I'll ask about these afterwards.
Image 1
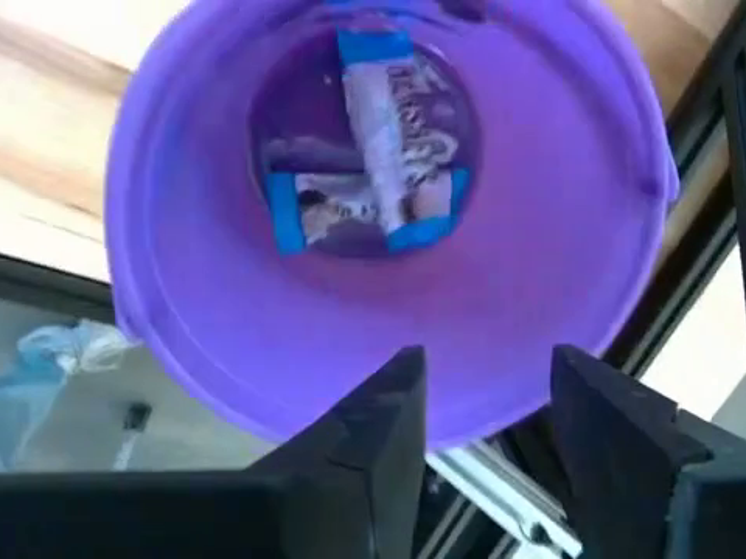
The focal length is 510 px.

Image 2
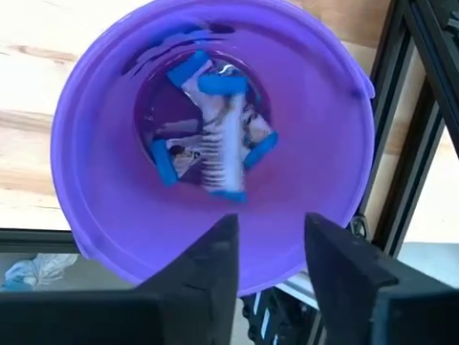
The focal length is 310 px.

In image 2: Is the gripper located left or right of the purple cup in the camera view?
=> right
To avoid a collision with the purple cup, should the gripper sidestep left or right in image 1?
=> left
